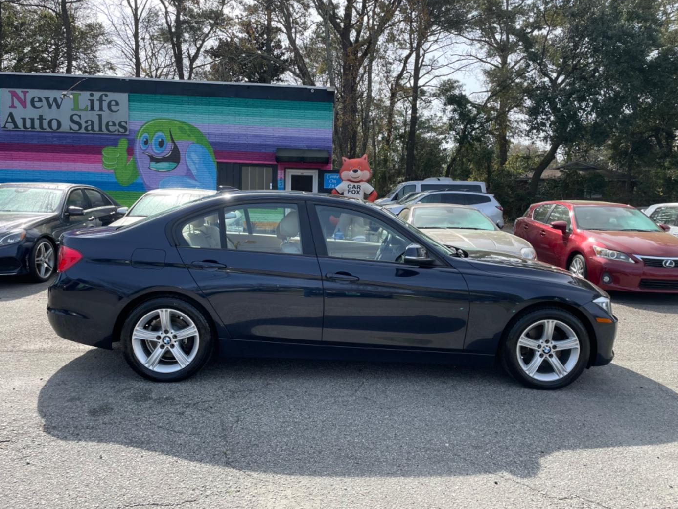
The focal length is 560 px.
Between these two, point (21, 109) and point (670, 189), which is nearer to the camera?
point (21, 109)

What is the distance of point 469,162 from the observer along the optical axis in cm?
3074

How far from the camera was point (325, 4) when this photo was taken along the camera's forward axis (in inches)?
1027

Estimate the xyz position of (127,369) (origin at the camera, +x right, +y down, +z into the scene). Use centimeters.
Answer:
(-176, 95, 461)

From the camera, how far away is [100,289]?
424 cm

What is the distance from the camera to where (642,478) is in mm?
3174

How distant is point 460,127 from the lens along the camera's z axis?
29499 millimetres

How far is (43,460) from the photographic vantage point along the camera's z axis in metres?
3.11

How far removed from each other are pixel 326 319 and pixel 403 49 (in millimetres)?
28299

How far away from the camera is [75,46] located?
103 feet

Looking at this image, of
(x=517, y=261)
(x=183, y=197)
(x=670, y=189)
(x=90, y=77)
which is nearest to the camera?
(x=517, y=261)

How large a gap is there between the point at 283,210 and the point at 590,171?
101ft

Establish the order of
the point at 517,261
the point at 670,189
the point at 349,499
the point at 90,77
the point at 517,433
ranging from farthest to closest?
the point at 670,189
the point at 90,77
the point at 517,261
the point at 517,433
the point at 349,499

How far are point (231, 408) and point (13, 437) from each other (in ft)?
4.40

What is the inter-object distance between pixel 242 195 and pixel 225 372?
4.83 ft

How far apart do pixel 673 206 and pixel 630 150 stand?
745 inches

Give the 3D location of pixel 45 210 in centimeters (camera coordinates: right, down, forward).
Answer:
(-471, -71, 889)

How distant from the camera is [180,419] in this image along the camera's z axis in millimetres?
3697

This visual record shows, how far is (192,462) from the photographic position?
10.4ft

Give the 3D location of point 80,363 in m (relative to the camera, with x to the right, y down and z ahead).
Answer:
(-2.20, 0.93, 4.71)

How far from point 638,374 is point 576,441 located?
1846 millimetres

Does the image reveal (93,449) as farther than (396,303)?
No

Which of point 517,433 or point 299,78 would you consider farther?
point 299,78
